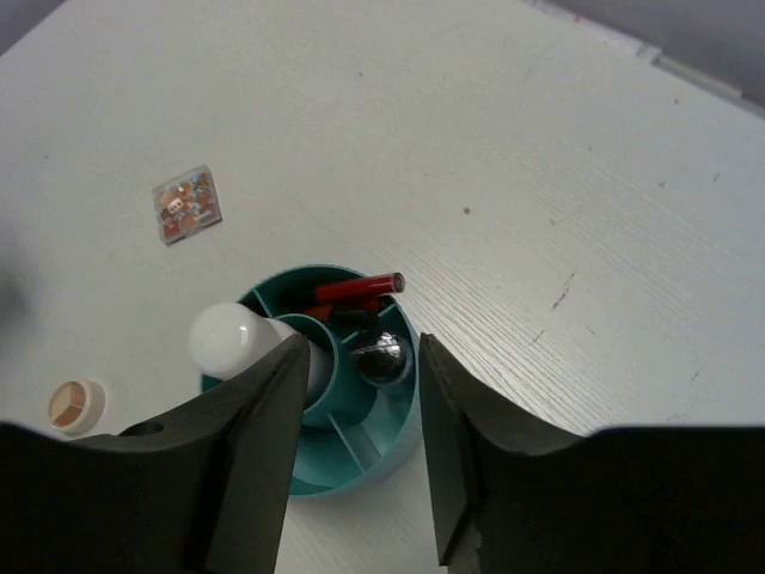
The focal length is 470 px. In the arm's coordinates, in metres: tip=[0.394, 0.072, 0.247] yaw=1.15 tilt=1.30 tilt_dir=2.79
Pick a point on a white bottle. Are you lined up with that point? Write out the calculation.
White bottle: pixel (230, 337)
Going straight down, the gripper lands at: (439, 431)
Offset right in the image: about -0.075 m
Offset up in the image: about 0.021 m
Image right, in the arm's axes = (cos(yaw), sin(yaw)) = (cos(1.15), sin(1.15)) = (0.408, 0.913)
Image up, in the arm's axes = (-sin(yaw), cos(yaw)) = (-0.913, 0.408)
Move = offset right * image right + offset up * image up = -0.075 * (0.408, 0.913) + 0.021 * (-0.913, 0.408) = (-0.050, -0.060) m
Goal = tip + move = (0.394, 0.072) + (-0.050, -0.060) = (0.344, 0.012) m
Length of the move = sqrt((-0.050)^2 + (-0.060)^2) = 0.078 m
Lined up (within 0.02 m)? 0.078 >= 0.02, so no
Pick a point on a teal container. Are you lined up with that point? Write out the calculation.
Teal container: pixel (360, 431)
Going straight down, the gripper lands at: (439, 431)
Offset right in the image: about -0.050 m
Offset up in the image: about -0.004 m
Image right, in the arm's axes = (cos(yaw), sin(yaw)) = (cos(1.15), sin(1.15)) = (0.408, 0.913)
Image up, in the arm's axes = (-sin(yaw), cos(yaw)) = (-0.913, 0.408)
Move = offset right * image right + offset up * image up = -0.050 * (0.408, 0.913) + (-0.004) * (-0.913, 0.408) = (-0.017, -0.047) m
Goal = tip + move = (0.394, 0.072) + (-0.017, -0.047) = (0.377, 0.025) m
Length of the move = sqrt((-0.017)^2 + (-0.047)^2) = 0.050 m
Lined up (within 0.02 m)? 0.050 >= 0.02, so no
